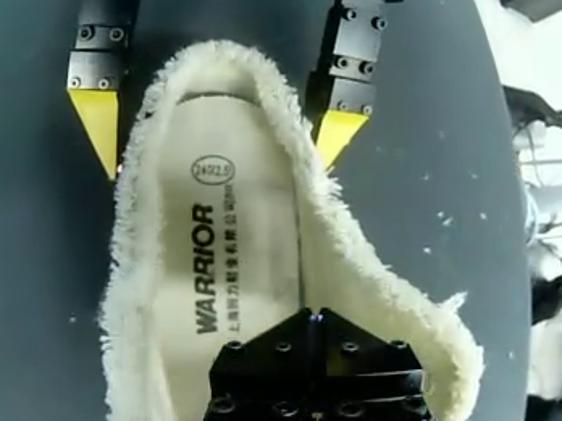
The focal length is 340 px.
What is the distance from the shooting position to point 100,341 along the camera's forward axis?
135mm

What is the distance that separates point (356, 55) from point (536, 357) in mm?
1969

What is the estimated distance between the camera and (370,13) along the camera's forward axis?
123 mm

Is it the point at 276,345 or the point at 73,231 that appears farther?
the point at 73,231

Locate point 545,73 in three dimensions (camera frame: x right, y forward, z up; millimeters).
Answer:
(1748, 1640, 908)

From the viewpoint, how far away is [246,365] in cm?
7.7

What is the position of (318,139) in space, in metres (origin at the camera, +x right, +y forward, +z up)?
(0.015, 0.137, 0.029)

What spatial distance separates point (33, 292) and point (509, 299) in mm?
324

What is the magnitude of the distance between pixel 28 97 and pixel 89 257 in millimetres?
85

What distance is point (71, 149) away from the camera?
0.137m

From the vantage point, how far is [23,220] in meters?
0.127

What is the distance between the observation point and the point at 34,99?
5.11 inches

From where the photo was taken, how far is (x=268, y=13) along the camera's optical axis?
175 millimetres

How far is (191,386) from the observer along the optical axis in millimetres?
117

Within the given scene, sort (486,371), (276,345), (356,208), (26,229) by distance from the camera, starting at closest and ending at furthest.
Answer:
1. (276,345)
2. (26,229)
3. (356,208)
4. (486,371)

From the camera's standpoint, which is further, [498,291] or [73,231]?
[498,291]

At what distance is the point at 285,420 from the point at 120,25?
0.413ft

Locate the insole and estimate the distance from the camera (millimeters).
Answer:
(217, 263), 131 millimeters
